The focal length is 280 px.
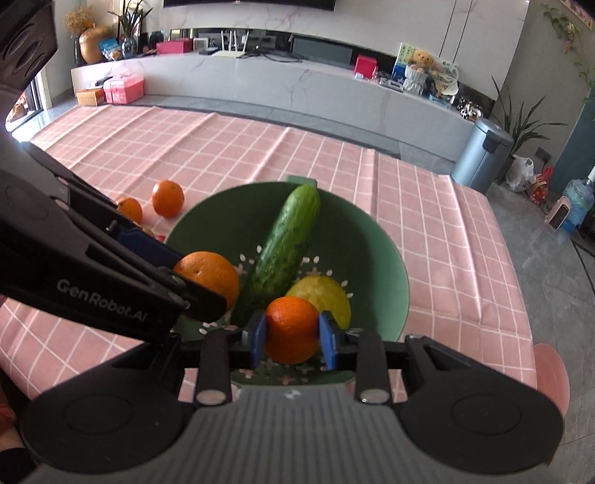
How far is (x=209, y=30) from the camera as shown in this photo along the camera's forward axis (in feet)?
4.88

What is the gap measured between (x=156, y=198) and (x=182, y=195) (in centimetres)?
3.3

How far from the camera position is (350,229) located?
26.8 centimetres

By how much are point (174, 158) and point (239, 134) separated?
138 mm

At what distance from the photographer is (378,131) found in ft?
5.12

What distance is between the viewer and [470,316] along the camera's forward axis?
0.952ft

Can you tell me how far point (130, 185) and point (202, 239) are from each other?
0.21 metres

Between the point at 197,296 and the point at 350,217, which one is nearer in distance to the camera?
the point at 197,296

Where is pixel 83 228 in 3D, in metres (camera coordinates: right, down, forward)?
(-0.081, -0.008, 0.085)

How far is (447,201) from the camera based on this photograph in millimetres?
449

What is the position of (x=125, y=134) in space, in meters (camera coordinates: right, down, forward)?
(-0.348, -0.240, 0.463)

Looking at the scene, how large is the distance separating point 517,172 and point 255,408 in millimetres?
2140

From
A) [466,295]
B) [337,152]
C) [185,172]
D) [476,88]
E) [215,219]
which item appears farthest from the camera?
[476,88]

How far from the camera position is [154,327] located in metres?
0.09

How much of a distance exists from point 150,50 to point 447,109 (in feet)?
7.31

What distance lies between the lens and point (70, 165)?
38.1cm

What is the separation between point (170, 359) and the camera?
0.08 metres

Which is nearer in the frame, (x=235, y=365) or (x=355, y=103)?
(x=235, y=365)

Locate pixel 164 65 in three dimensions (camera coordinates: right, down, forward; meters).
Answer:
(-0.911, -1.298, 1.479)

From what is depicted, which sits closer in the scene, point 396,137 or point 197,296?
point 197,296

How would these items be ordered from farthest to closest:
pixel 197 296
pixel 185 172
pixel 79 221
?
1. pixel 185 172
2. pixel 197 296
3. pixel 79 221

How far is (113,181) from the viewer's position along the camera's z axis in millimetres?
364

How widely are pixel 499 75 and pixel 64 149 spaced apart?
87.06 inches
